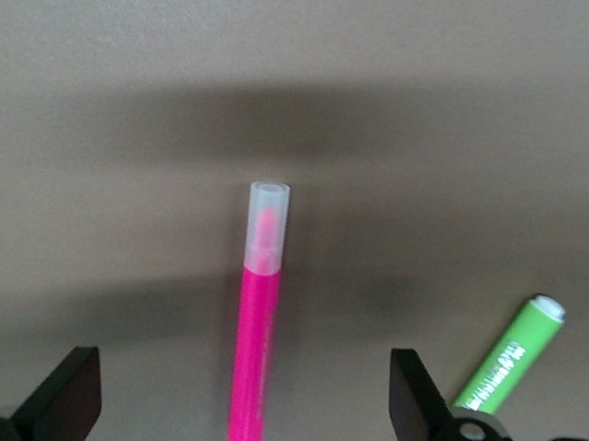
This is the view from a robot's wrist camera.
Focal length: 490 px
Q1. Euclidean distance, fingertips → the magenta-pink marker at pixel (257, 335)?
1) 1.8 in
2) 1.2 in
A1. 1

